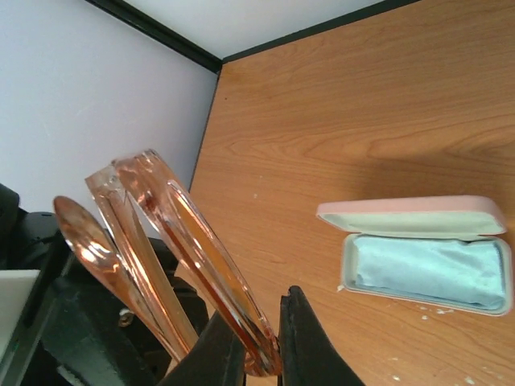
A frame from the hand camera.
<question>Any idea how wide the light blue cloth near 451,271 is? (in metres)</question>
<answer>0.060 metres</answer>
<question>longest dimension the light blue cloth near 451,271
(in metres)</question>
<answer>0.141 metres</answer>
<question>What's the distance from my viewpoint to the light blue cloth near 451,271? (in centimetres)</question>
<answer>30.0 centimetres</answer>
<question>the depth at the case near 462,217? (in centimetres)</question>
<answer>25.6 centimetres</answer>
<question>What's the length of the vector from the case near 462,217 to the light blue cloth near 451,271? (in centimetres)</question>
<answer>7.3 centimetres</answer>
